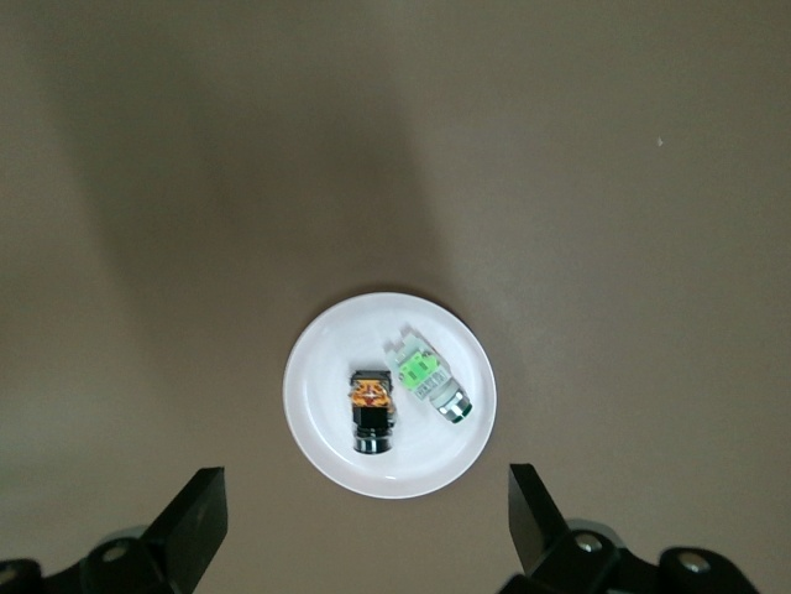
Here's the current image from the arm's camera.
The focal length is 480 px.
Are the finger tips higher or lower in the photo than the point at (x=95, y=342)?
lower
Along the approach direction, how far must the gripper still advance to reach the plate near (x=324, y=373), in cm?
26.5 centimetres
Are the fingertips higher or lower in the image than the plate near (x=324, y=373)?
lower
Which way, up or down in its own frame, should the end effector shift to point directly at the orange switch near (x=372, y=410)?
down
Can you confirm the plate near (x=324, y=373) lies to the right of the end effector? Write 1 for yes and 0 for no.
0
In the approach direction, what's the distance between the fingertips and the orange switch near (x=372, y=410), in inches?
9.2 inches
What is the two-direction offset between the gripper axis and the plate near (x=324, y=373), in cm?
left: 5.3 centimetres, then down: 3.8 centimetres
